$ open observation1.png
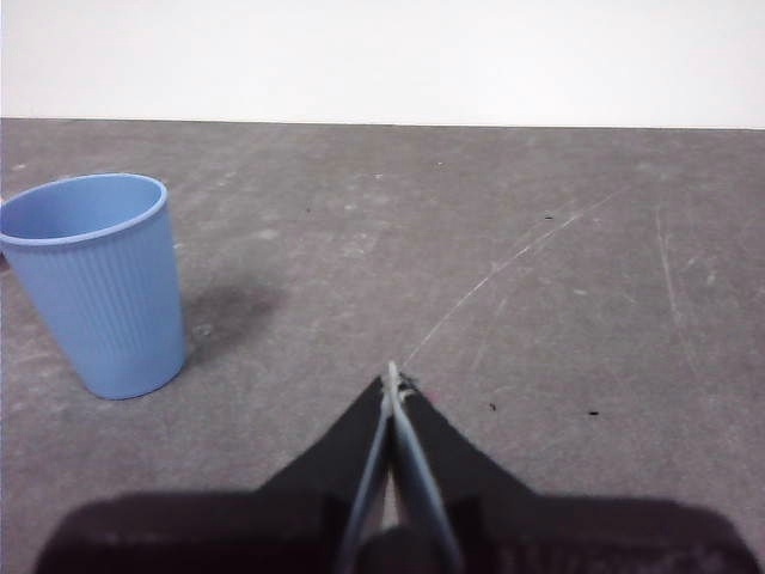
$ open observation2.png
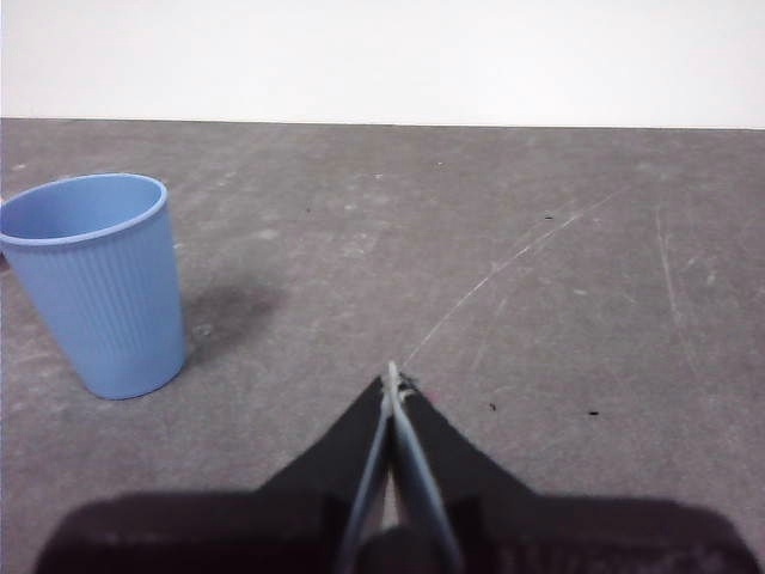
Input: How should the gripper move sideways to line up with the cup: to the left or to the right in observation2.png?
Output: left
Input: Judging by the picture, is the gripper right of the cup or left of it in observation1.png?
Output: right
